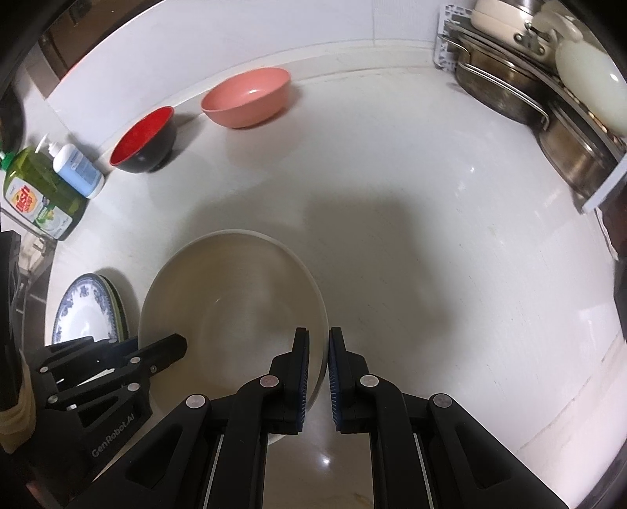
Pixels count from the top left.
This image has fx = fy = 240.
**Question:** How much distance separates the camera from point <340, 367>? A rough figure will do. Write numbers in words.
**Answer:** Three inches.

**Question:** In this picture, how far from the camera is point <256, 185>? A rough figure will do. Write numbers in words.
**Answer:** Nine inches.

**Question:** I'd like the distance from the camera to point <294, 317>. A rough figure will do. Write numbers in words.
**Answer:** Six inches.

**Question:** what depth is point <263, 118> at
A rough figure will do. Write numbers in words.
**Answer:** Ten inches.

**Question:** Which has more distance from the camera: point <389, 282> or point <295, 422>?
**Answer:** Point <389, 282>.

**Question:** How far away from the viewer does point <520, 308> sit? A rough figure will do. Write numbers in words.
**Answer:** Six inches.

